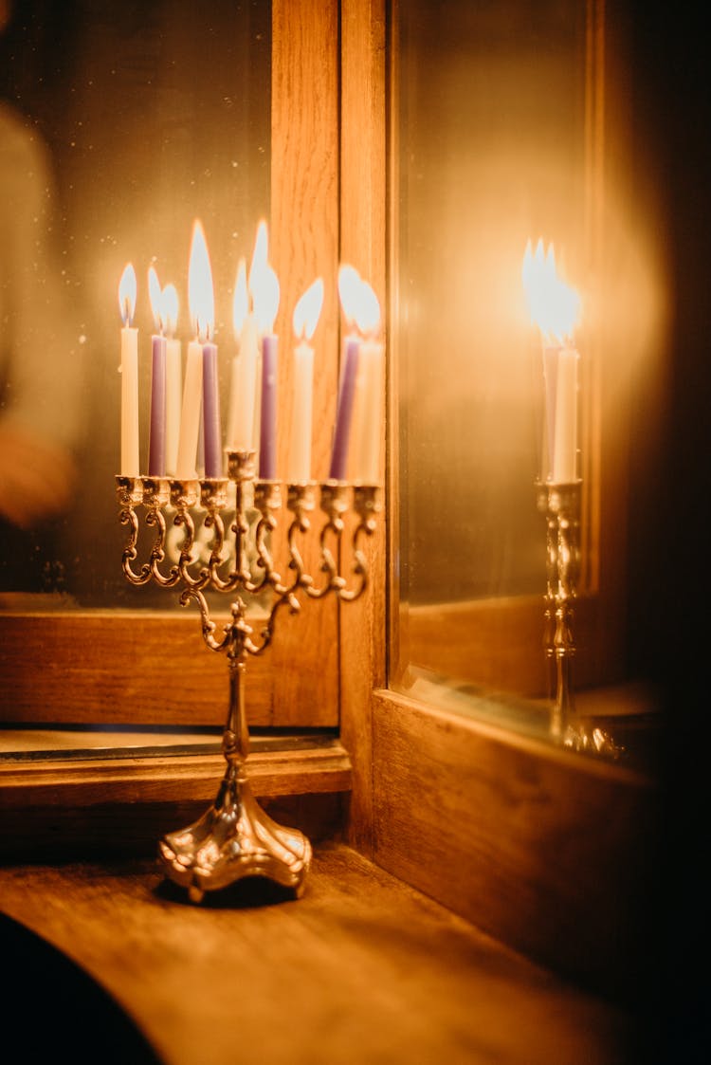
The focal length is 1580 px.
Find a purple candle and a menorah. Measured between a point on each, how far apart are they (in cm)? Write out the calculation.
Purple candle: at (345, 410), depth ~ 86.2 cm
Menorah: at (247, 582), depth ~ 93.2 cm
Difference across the image ~ 11.2 cm
Depth difference = 93.2 - 86.2 = 7.0 cm
Distance = sqrt(difference across the image**2 + depth difference**2) = sqrt(11.2**2 + 7.0**2) = 13.2 cm
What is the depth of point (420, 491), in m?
1.10
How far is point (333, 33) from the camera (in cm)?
113.9
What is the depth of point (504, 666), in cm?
114.2
